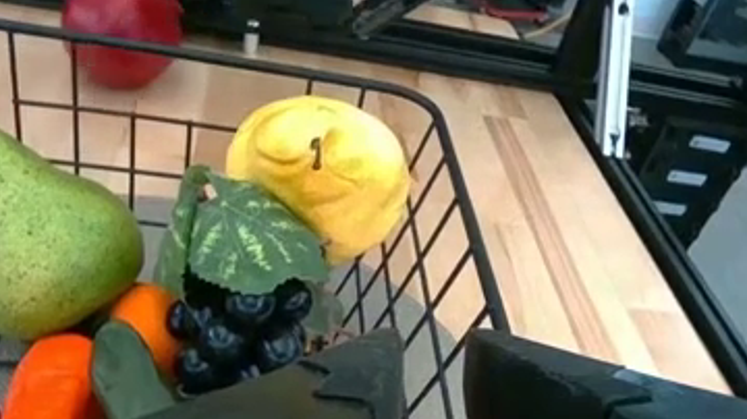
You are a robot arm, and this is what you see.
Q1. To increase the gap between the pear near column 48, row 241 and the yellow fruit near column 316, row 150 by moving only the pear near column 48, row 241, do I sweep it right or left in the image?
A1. Left.

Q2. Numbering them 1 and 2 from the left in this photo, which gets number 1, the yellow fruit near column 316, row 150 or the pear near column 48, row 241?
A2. The pear.

